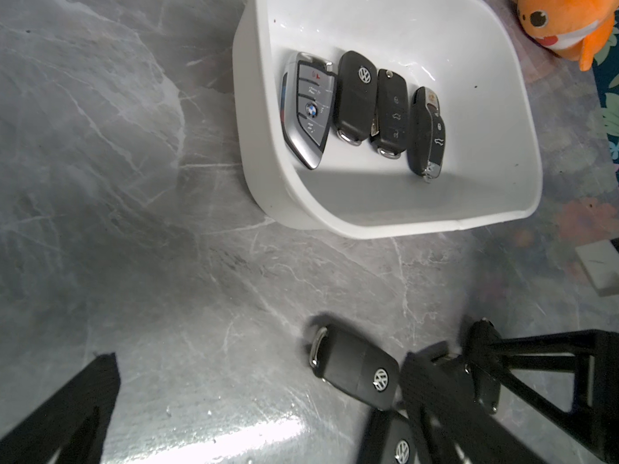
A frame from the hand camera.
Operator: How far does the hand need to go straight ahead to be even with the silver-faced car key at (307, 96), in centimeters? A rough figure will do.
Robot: 14
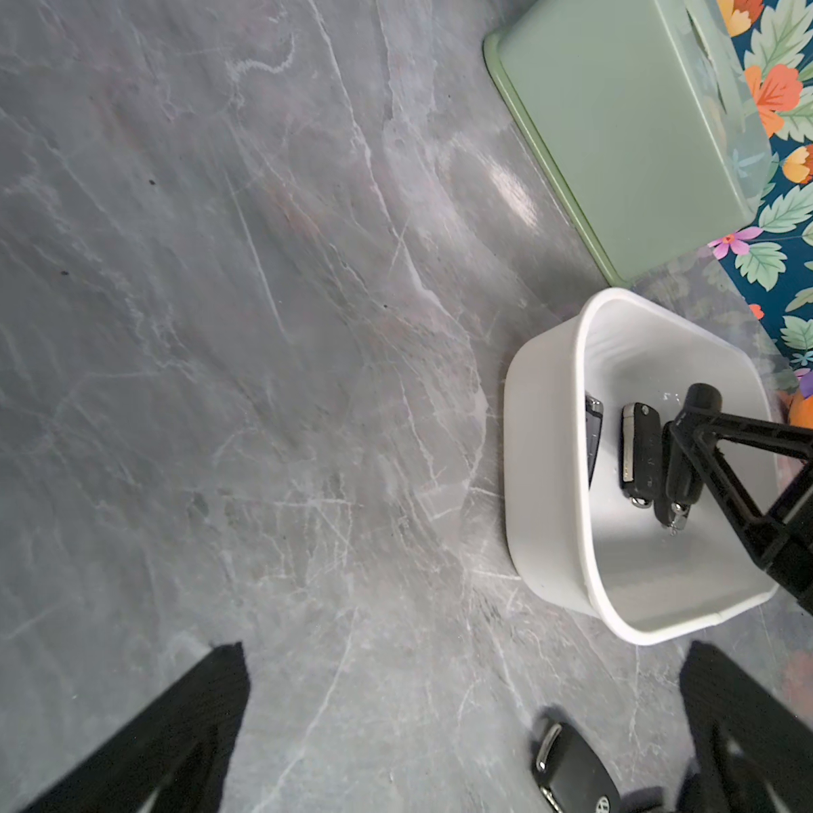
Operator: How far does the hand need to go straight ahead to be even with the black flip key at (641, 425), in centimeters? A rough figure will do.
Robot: 22
